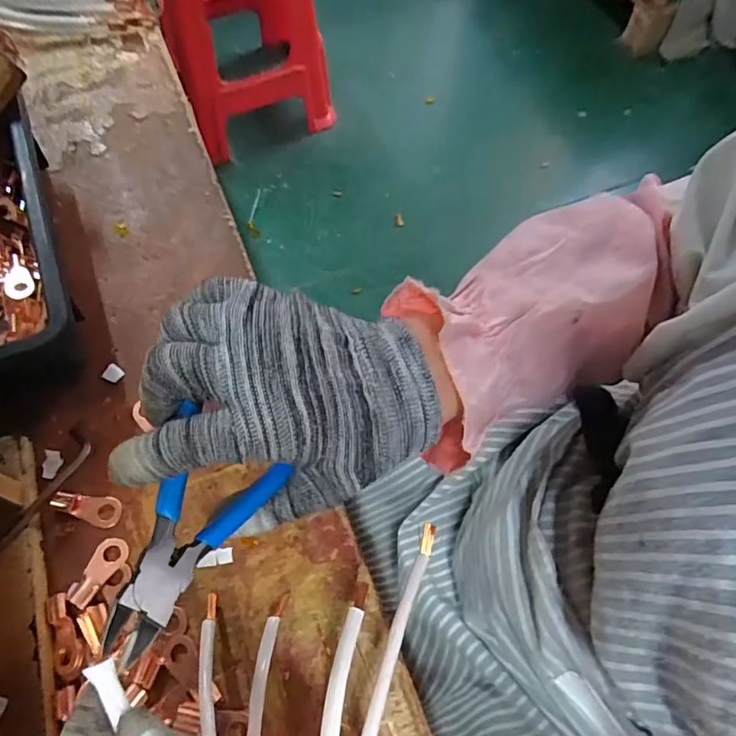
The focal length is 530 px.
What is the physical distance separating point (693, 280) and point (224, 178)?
49.01 inches

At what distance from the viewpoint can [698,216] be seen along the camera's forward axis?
29.0cm

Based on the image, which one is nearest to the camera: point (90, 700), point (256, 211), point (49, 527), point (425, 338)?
point (90, 700)

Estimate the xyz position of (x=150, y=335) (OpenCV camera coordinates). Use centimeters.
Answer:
(-15.3, -2.3, 35.7)

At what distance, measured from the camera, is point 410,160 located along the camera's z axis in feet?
4.316

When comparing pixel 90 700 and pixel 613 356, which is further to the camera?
pixel 613 356

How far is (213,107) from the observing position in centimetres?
127.2

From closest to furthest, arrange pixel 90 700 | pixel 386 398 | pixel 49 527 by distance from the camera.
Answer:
pixel 90 700, pixel 386 398, pixel 49 527

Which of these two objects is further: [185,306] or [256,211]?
[256,211]

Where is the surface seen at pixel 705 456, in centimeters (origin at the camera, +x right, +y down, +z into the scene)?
(13.4, 3.7, 22.9)

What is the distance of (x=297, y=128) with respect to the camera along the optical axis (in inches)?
54.43

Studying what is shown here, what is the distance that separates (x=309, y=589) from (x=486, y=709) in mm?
203

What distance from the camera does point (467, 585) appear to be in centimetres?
40.2

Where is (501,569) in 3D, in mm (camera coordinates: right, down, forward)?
(91, 142, 371)

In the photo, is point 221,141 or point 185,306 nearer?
point 185,306

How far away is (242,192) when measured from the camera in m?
1.330

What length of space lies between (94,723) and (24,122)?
37.8cm

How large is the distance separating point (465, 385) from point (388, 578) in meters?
0.360

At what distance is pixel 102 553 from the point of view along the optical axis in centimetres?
28.3

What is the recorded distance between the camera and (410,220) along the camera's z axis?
1.312 metres

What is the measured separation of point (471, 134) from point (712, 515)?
4.130 ft

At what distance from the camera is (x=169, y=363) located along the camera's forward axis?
0.193 m

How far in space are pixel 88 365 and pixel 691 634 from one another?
35.3cm
